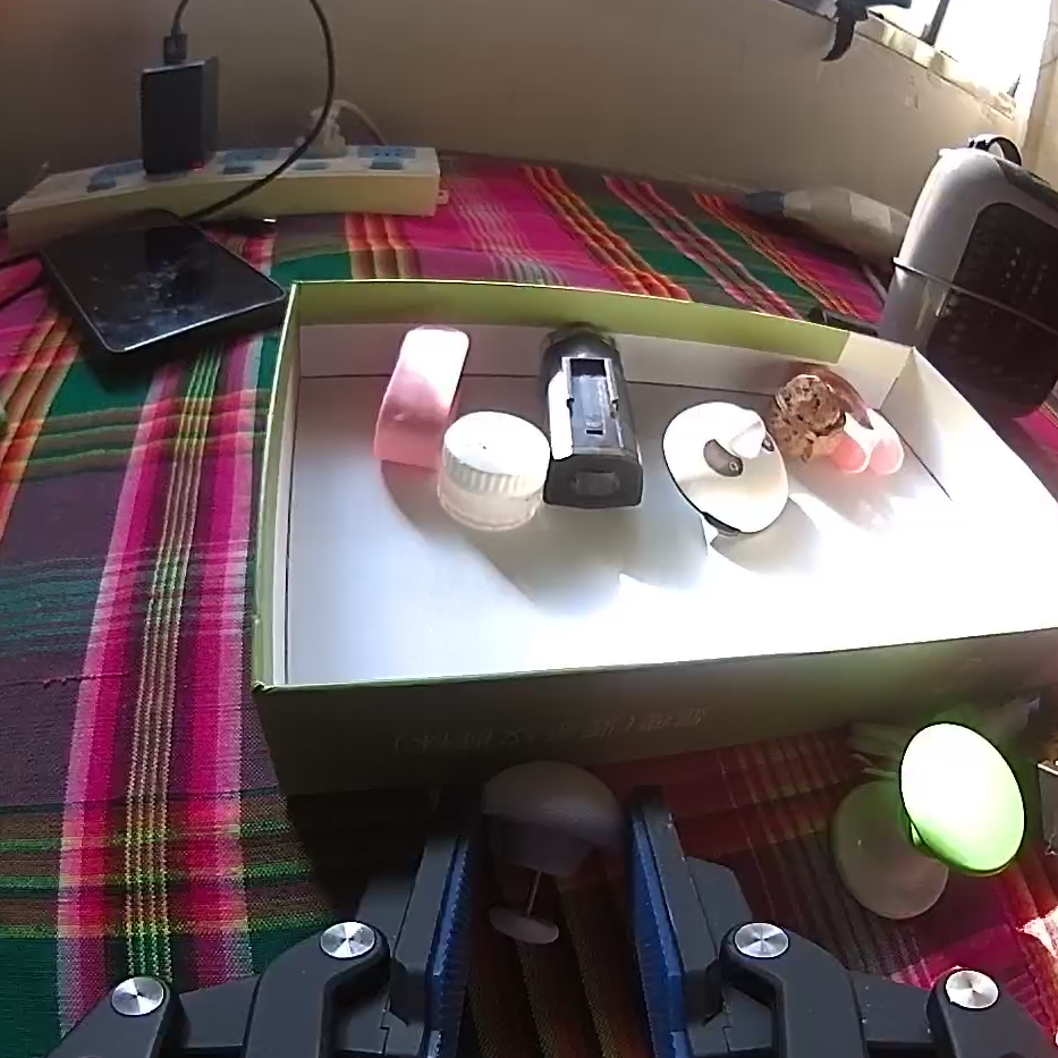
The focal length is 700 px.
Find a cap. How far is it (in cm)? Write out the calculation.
Location: (491, 470)
Edge pixels: (440, 462), (544, 480)
Span in the image = √((544 - 440)² + (480 - 462)²) = 106 px
Actual span ≈ 2.6 cm
Depth = focal length · actual span / span in the image = 700 · 2.6 / 106 = 17.2 cm
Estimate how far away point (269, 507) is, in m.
0.128
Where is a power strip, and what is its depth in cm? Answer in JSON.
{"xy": [371, 178], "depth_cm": 30.3}
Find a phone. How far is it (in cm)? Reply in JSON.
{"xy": [151, 290], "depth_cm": 21.8}
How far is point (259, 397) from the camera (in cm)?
19.6
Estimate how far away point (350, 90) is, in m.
0.374
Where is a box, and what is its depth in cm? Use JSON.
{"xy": [422, 649], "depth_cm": 15.0}
